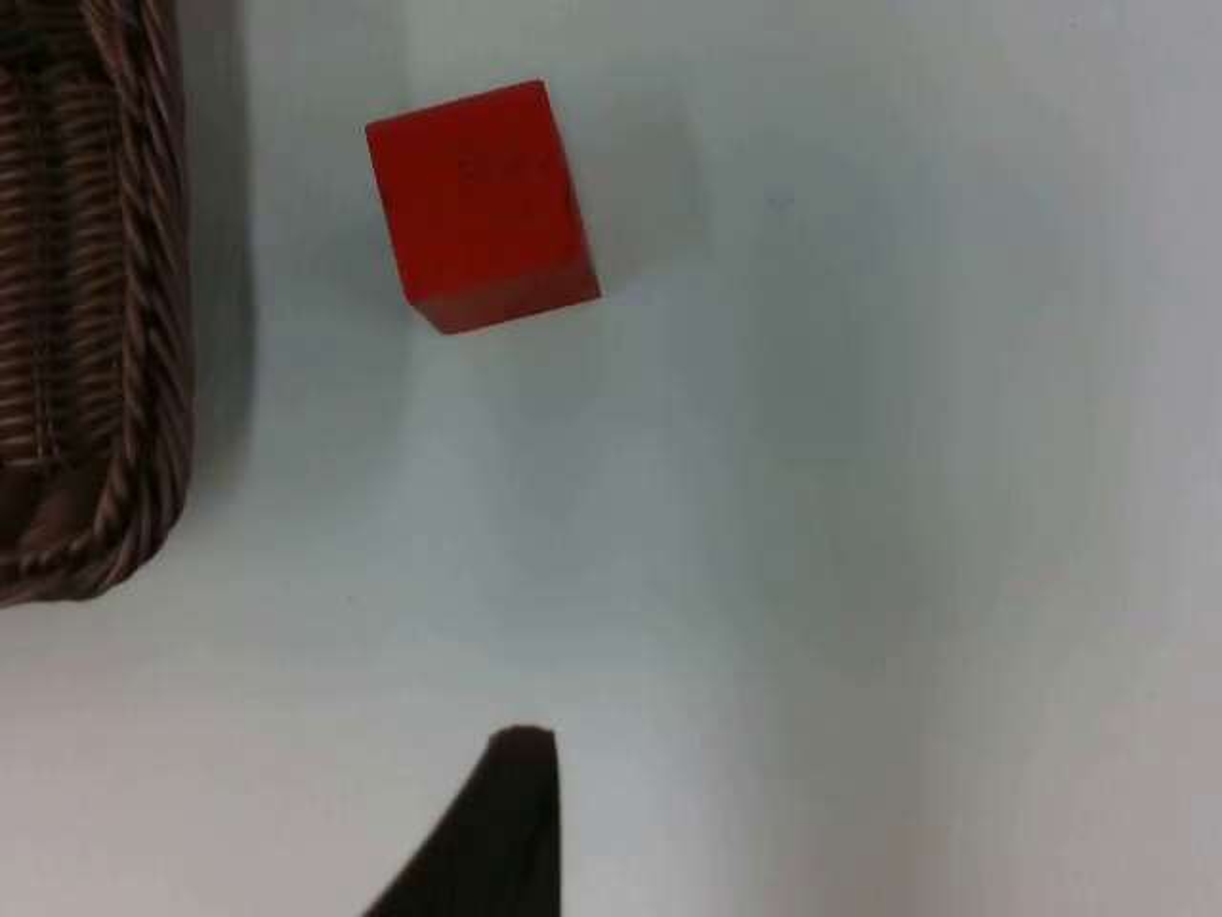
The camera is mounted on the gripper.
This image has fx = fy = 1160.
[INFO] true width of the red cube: 0.049 m
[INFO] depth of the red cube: 0.303 m
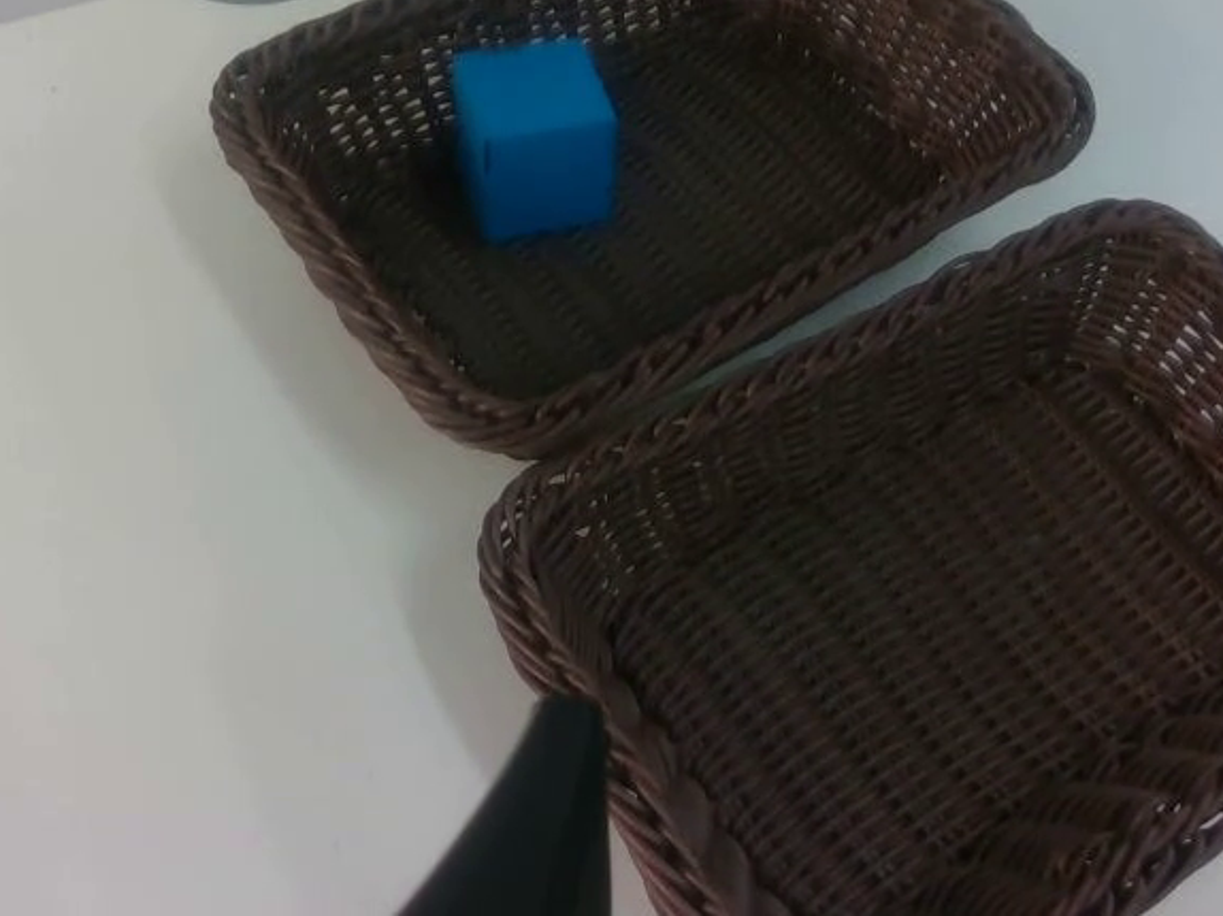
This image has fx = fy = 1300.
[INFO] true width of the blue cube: 0.057 m
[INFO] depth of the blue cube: 0.462 m
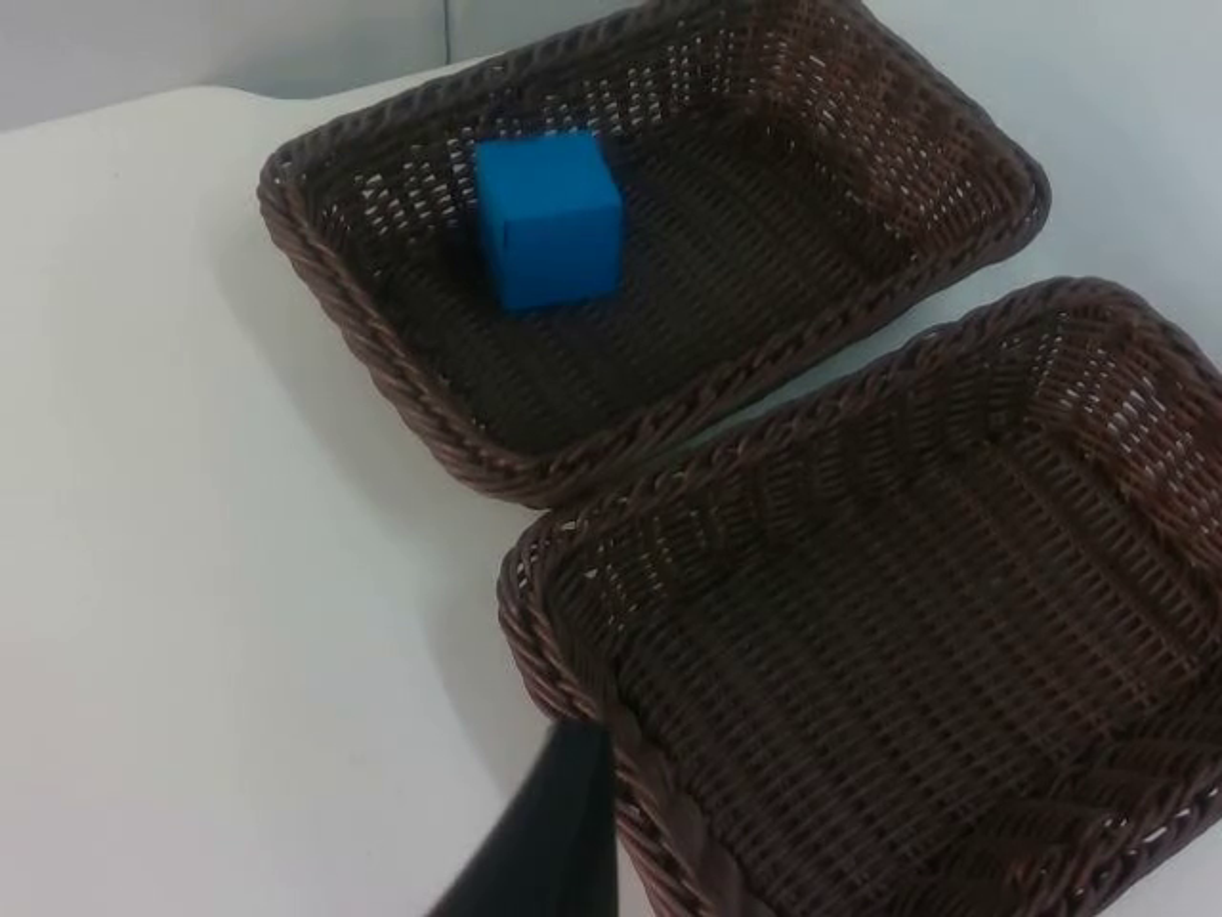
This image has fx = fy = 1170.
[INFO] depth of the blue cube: 0.461 m
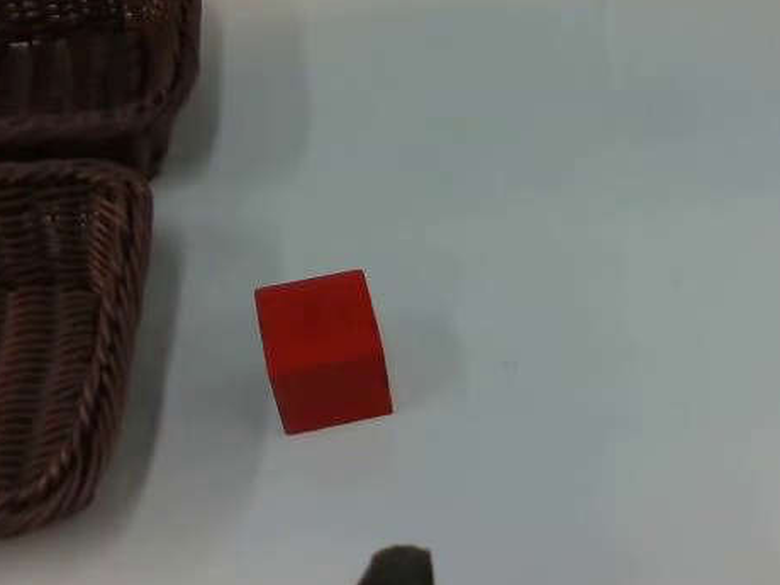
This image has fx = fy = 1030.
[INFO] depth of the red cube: 0.433 m
